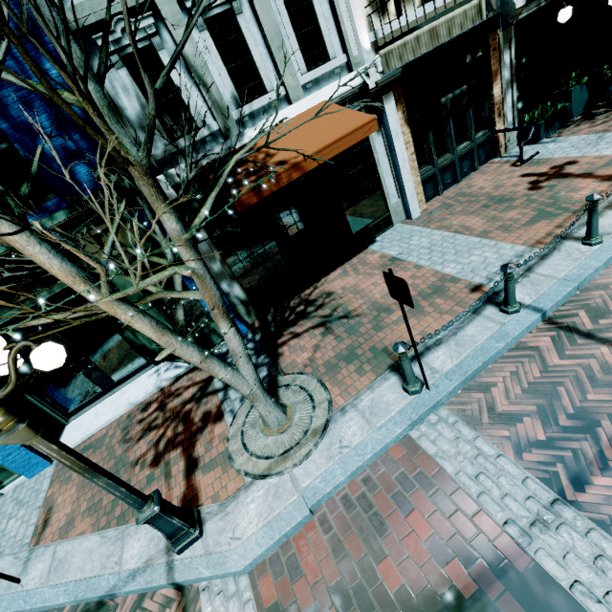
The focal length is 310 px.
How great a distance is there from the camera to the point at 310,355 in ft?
19.3

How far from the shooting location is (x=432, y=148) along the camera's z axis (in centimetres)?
827

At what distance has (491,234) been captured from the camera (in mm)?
6453

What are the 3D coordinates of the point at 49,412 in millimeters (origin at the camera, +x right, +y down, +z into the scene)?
(-6011, 2496, 7164)

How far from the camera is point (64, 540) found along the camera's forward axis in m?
4.85

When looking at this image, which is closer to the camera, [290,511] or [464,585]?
[464,585]

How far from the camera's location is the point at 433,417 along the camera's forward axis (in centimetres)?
407

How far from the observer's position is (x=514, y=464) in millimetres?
3307

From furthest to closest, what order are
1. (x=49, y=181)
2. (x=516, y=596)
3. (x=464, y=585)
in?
(x=49, y=181) → (x=464, y=585) → (x=516, y=596)

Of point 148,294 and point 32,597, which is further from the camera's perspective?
point 148,294

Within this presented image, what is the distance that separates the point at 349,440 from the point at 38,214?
20.8 feet

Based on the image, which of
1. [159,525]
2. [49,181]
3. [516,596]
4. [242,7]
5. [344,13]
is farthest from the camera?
[344,13]

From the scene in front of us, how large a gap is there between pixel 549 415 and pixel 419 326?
215 cm

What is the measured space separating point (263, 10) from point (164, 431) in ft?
26.6

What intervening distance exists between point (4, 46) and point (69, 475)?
6.99 m

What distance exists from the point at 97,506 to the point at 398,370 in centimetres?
551

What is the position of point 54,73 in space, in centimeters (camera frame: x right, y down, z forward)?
(-380, -351, 461)

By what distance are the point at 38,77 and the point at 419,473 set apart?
517 centimetres

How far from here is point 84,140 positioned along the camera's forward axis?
5.02 meters

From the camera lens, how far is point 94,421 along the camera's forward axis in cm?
708

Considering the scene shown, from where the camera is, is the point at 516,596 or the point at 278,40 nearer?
the point at 516,596

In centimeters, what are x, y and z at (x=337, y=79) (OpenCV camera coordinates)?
(69, -501, 677)

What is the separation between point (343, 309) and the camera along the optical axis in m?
6.59
